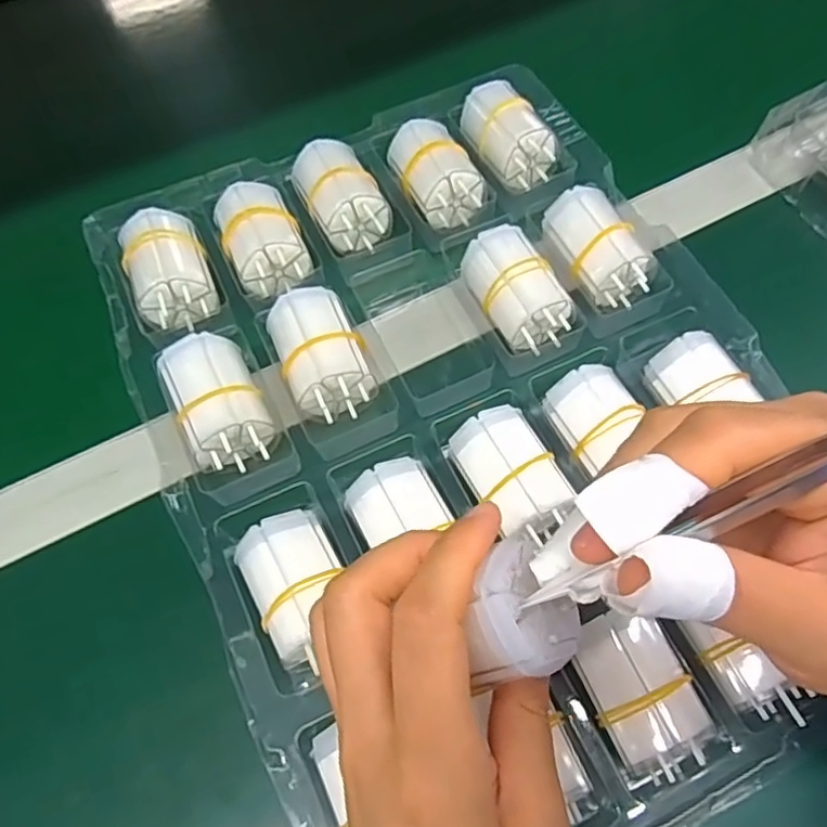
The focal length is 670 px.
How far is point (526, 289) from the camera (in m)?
0.331
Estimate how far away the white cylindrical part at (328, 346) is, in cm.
33.4
